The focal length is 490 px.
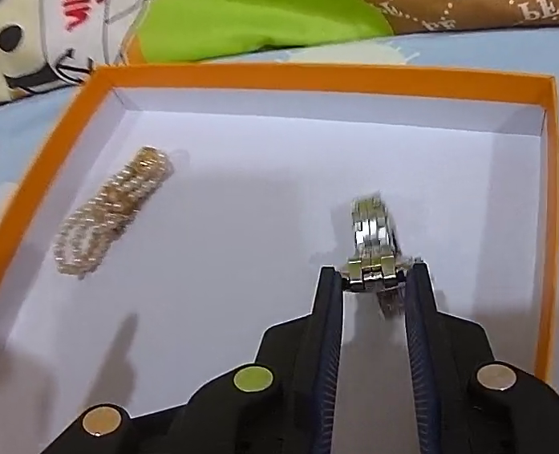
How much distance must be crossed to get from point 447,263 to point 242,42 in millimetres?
181

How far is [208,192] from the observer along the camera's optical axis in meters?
0.20

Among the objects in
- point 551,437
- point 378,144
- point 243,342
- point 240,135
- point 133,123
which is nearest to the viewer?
point 551,437

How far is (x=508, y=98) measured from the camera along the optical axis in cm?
15.8

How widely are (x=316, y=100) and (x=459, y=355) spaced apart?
0.434ft

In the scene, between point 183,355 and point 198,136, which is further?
point 198,136

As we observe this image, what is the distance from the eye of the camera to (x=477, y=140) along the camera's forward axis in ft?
0.57

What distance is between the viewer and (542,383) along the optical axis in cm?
7.3

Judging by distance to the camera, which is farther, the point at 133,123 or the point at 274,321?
the point at 133,123

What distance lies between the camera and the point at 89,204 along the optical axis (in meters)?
0.20

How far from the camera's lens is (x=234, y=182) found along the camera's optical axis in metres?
0.20

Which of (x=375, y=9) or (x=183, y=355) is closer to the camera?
(x=183, y=355)

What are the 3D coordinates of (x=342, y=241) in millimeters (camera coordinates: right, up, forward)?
(22, -5, 172)

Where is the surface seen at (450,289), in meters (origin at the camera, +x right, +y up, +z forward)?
(0.053, -0.021, 0.151)

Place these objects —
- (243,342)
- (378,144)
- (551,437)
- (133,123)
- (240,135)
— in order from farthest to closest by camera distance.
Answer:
(133,123), (240,135), (378,144), (243,342), (551,437)

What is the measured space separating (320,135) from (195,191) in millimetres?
57

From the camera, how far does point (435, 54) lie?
20.1 cm

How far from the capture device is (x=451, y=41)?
205 millimetres

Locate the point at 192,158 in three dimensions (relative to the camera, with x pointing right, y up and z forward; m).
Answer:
(-0.038, 0.029, 0.215)

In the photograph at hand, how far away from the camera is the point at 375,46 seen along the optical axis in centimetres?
21.2

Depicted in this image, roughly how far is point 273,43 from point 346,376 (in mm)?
191

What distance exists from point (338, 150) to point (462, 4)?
0.10 m
